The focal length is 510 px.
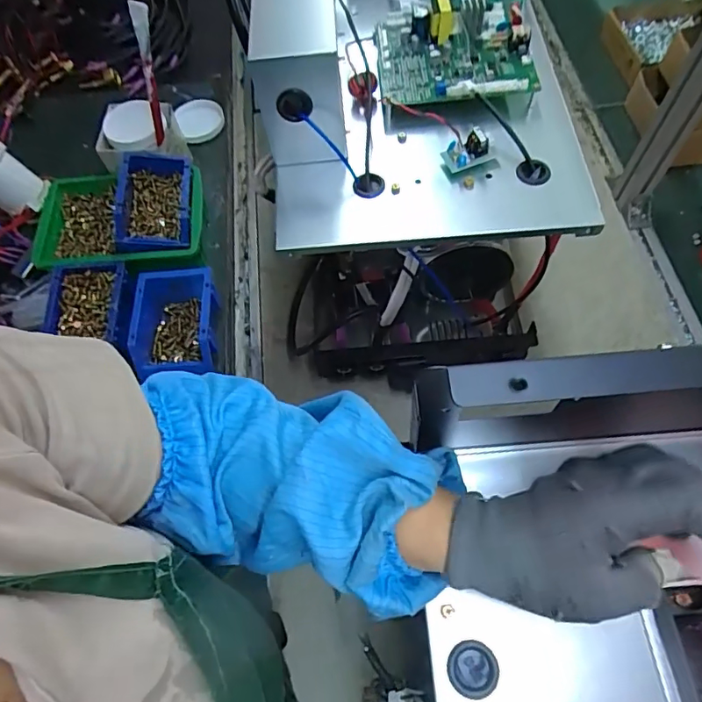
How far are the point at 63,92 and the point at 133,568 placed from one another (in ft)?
3.67

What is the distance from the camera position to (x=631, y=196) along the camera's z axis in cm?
83.0

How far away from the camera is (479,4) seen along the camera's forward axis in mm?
517

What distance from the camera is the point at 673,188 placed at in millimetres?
910

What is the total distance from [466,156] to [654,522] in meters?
0.35

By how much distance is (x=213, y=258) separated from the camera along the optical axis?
2.738 feet

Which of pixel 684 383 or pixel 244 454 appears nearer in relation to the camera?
pixel 684 383

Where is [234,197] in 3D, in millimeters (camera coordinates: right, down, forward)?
(-211, -278, 927)

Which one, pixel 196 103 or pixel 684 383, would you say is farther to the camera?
pixel 196 103

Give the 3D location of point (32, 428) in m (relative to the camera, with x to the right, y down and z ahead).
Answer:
(-0.142, 0.035, 0.227)

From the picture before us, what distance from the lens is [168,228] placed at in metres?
0.77

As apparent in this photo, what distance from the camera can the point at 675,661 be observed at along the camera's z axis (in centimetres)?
28.2

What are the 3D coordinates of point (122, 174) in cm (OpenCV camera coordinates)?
(-34.7, -26.9, 77.5)

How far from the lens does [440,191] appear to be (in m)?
0.48

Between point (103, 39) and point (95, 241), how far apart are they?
1.883 feet

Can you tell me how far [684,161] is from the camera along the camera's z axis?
884mm

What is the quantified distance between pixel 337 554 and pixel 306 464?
5.1 cm

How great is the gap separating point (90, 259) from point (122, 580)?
0.65 m

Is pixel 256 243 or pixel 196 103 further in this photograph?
pixel 196 103

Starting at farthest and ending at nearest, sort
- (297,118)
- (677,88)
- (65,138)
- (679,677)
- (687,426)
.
1. (65,138)
2. (677,88)
3. (297,118)
4. (687,426)
5. (679,677)

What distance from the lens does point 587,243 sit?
86.4 centimetres

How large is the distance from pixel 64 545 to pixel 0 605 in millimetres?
33

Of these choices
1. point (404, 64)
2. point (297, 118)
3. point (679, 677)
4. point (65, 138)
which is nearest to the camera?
point (679, 677)
